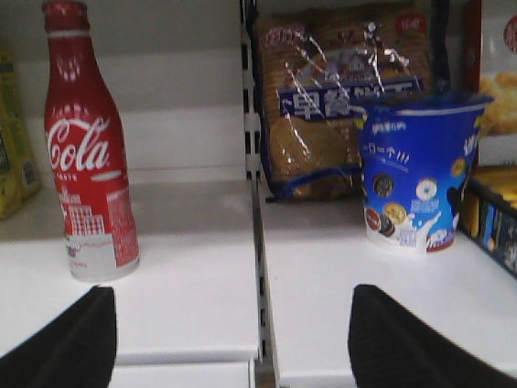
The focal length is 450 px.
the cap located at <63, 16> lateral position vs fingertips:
Left: 10 cm.
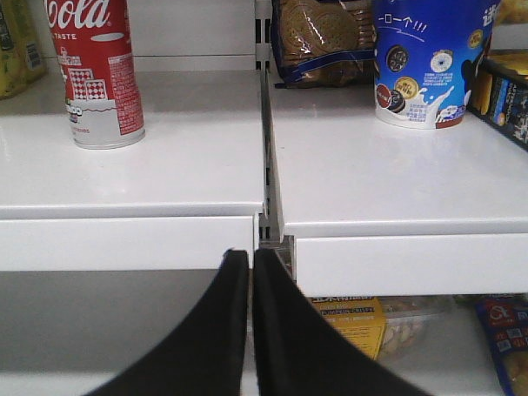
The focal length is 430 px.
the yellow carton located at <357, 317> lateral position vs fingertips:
Right: 11 cm.
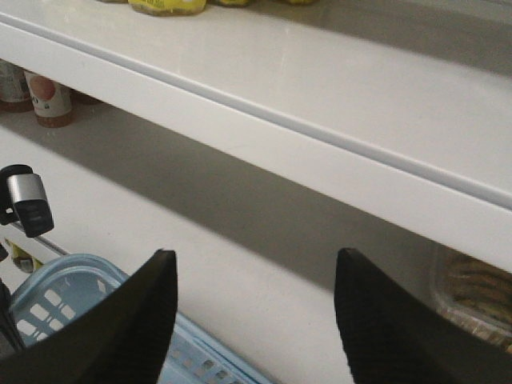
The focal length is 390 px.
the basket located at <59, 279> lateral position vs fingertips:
Left: 16 cm.
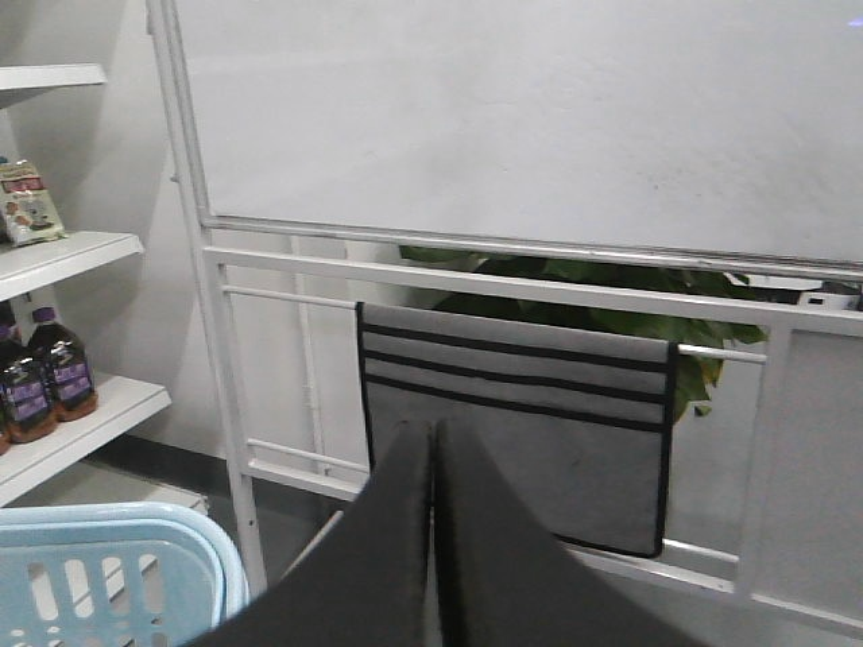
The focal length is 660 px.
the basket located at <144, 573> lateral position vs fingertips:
Left: 14 cm.
